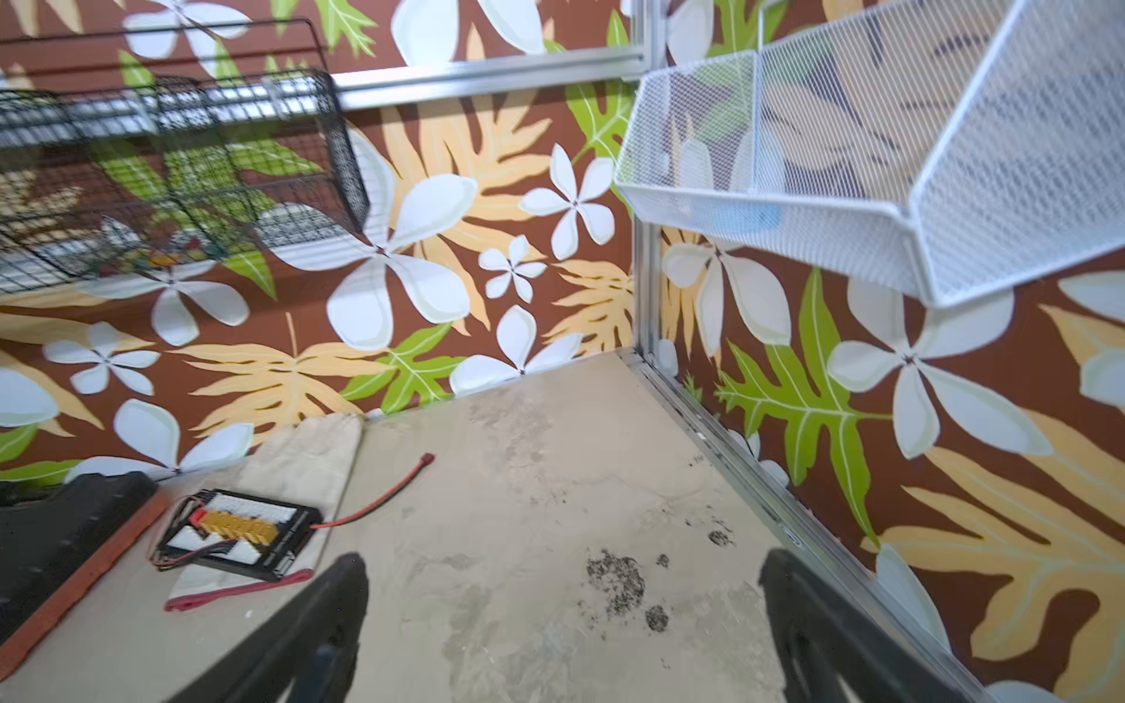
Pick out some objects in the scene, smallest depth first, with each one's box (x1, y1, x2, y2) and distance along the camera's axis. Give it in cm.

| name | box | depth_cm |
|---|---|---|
| black battery pack | [154, 489, 322, 582] | 39.4 |
| beige cloth | [165, 414, 363, 610] | 49.7 |

